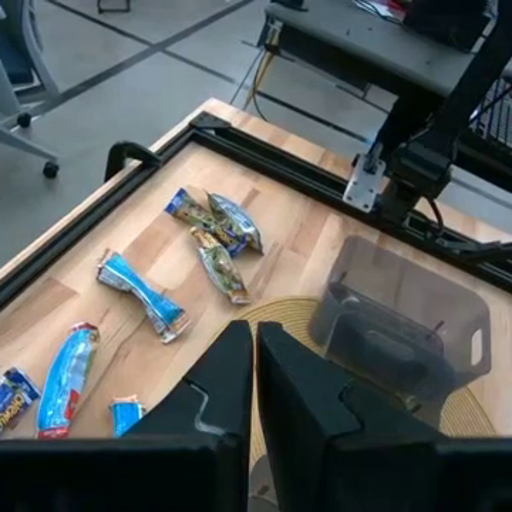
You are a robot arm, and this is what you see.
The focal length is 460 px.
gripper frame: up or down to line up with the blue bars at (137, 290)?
down
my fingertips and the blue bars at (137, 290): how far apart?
42.4 cm
